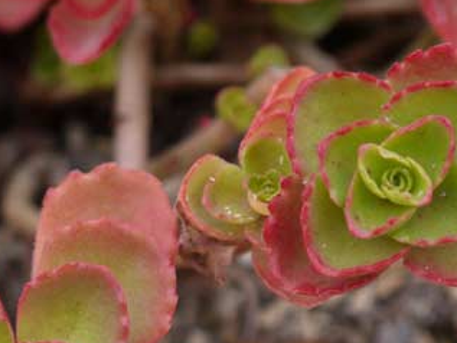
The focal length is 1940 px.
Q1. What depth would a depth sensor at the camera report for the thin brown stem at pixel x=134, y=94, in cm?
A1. 25.9

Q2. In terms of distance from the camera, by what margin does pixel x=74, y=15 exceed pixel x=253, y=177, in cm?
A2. 4.2

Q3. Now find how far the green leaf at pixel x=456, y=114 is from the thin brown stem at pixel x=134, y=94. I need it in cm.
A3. 7.8

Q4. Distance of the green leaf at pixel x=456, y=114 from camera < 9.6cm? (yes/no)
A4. no

